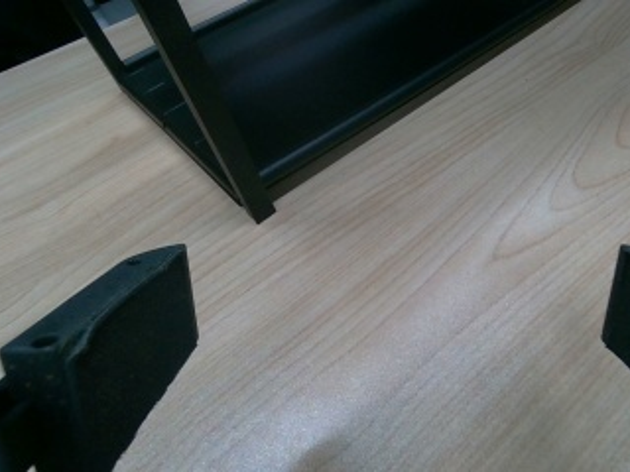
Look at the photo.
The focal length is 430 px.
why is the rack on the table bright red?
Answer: It isn't red, the rack is black.
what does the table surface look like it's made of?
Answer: Wood or wood-effect laminate
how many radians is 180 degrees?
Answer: Pi, about 3.14 radians
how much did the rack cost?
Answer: I can't tell the rack's price from a photo.
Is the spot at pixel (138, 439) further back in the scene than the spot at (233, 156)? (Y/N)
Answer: N
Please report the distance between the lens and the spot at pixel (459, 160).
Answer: 13.5 cm
